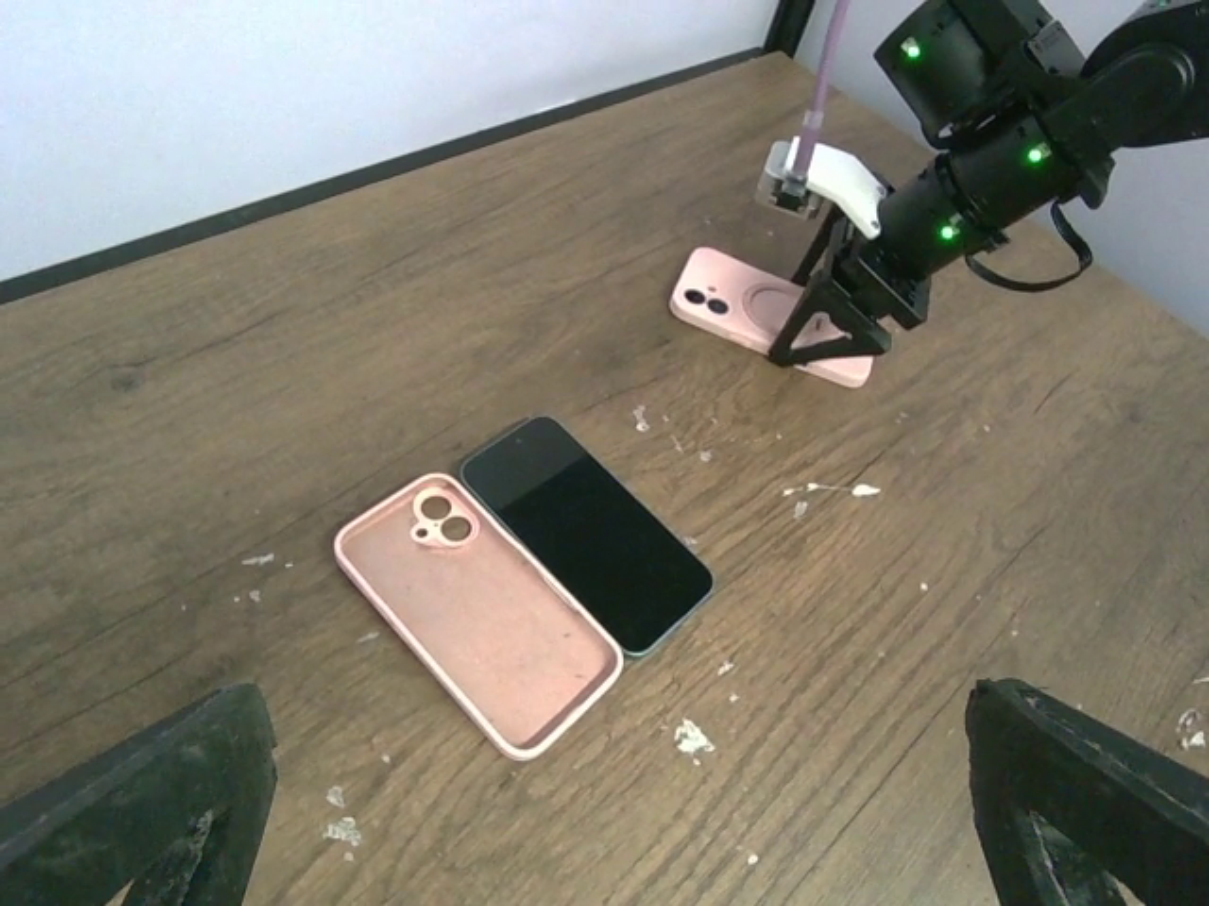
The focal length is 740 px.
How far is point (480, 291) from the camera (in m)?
0.514
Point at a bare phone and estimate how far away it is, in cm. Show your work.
Pixel: (586, 527)
Endpoints: (500, 436), (678, 624)
Span in pixels = √((678 - 500)² + (624 - 436)²) = 259 px
True span ≈ 14.8 cm
Depth = focal length · true span / span in pixels = 740 · 14.8 / 259 = 42.3 cm
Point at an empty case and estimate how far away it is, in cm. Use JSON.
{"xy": [482, 614], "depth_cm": 37.8}
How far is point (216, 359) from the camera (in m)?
0.441
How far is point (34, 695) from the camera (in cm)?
32.1
